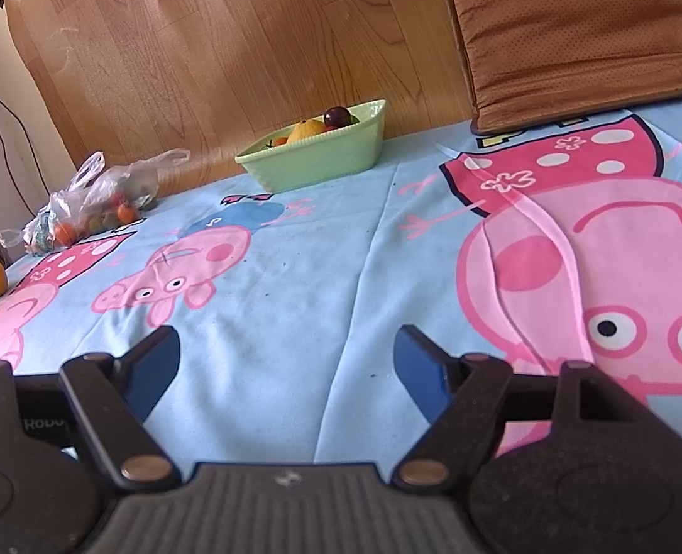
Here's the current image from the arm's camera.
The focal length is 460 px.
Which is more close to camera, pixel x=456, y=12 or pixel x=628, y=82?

Pixel x=456, y=12 and pixel x=628, y=82 differ in depth, and the closer of them is pixel x=628, y=82.

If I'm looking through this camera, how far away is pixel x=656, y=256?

The distance between the lens and pixel x=656, y=256 is 20.3 centimetres.

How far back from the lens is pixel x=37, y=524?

Seen from the camera, pixel x=37, y=524 lies at a depth of 3.9 centimetres.

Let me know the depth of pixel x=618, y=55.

In camera coordinates, pixel x=618, y=55 has a depth of 46.2 centimetres.

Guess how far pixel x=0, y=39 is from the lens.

The z-distance from the camera to pixel x=0, y=39 is 64.2 centimetres.

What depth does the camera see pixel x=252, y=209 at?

The estimated depth of pixel x=252, y=209 from the camera is 47.4 centimetres.

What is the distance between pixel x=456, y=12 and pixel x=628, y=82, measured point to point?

The segment joining pixel x=456, y=12 and pixel x=628, y=82 has a length of 22.8 centimetres.

